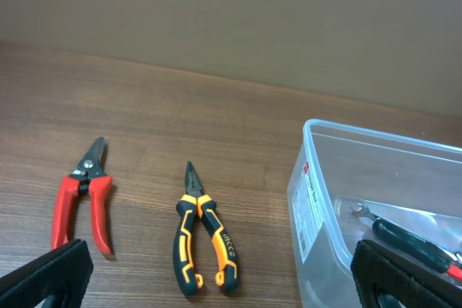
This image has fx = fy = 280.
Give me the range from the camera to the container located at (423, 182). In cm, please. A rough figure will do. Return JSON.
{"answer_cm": 34}
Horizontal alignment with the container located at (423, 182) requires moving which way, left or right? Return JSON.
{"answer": "right"}
